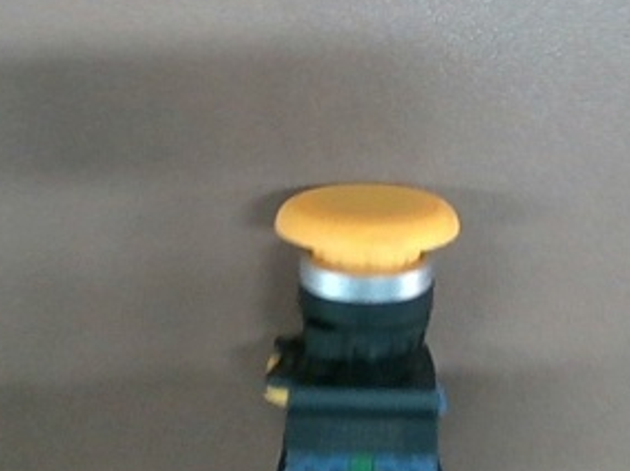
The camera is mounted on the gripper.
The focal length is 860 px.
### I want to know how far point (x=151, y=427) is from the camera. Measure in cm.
Approx. 21.3 centimetres

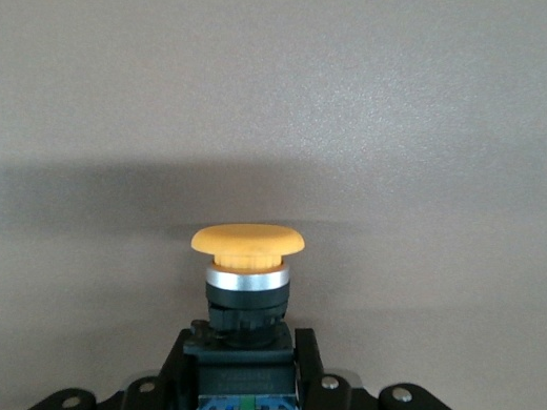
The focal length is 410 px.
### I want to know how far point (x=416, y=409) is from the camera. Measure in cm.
Approx. 10.3 centimetres

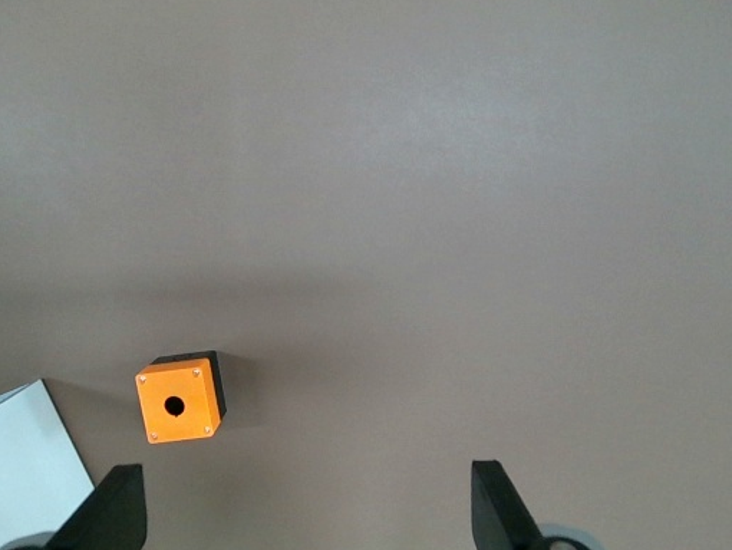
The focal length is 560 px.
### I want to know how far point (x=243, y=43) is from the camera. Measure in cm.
Approx. 58.0 centimetres

